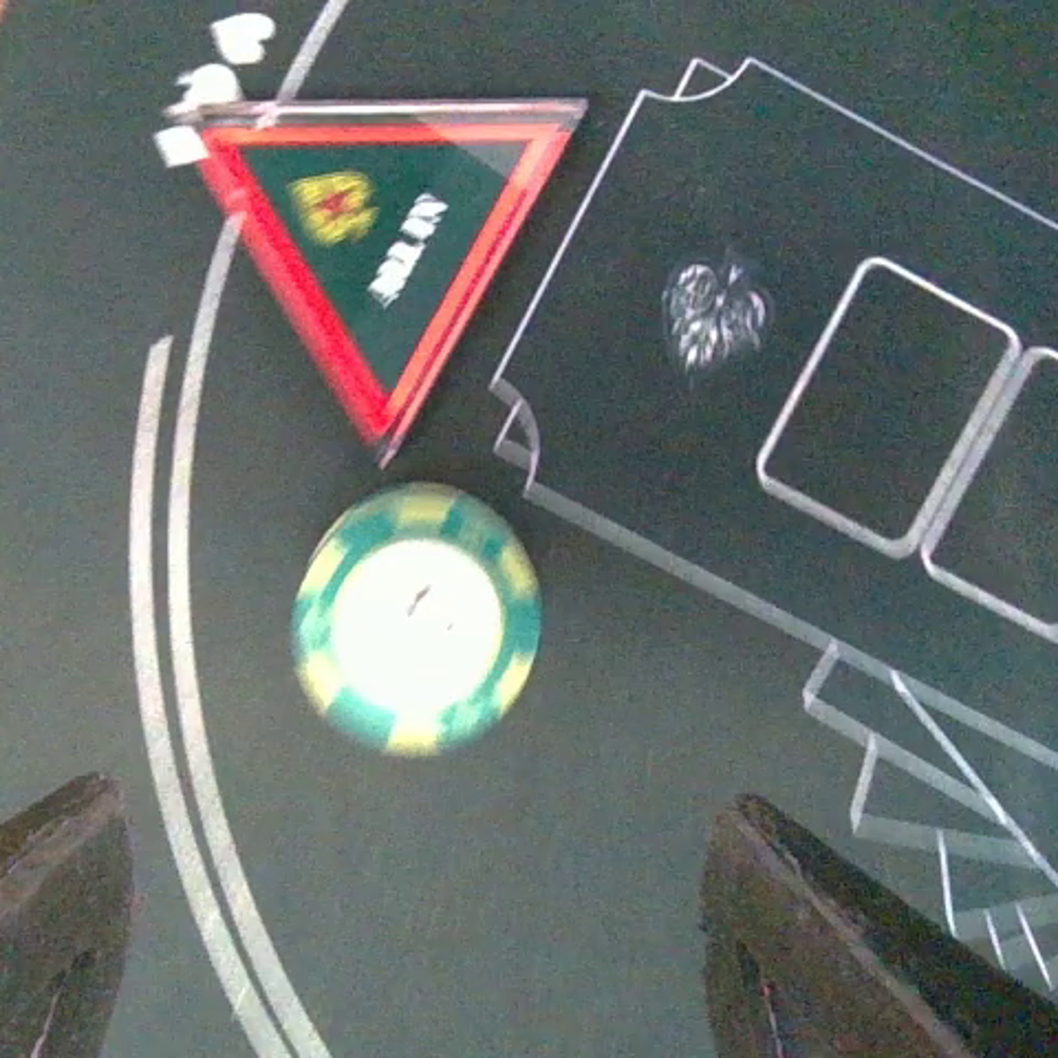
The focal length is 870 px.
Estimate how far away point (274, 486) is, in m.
0.157
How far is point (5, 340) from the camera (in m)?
0.155
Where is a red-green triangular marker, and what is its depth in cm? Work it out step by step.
Pixel: (382, 210)
Opposite edges: (200, 126), (486, 284)
Size in the image = √((486 − 200)² + (284 − 126)²) = 327 px
Physical size ≈ 5.8 cm
Distance from the camera = focal length × physical size / size in the image = 870 × 5.8 / 327 = 15.4 cm
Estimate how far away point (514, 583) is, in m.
0.141
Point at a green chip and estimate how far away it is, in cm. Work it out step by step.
Pixel: (417, 616)
Opposite edges: (369, 743), (468, 496)
Size in the image = √((468 − 369)² + (743 − 496)²) = 266 px
Physical size ≈ 4.4 cm
Distance from the camera = focal length × physical size / size in the image = 870 × 4.4 / 266 = 14.4 cm
